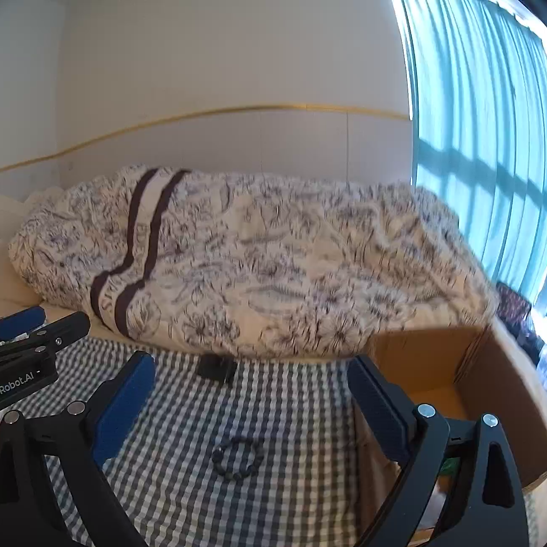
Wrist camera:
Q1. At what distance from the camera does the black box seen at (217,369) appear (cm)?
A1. 45.8 centimeters

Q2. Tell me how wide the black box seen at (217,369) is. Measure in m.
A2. 0.052 meters

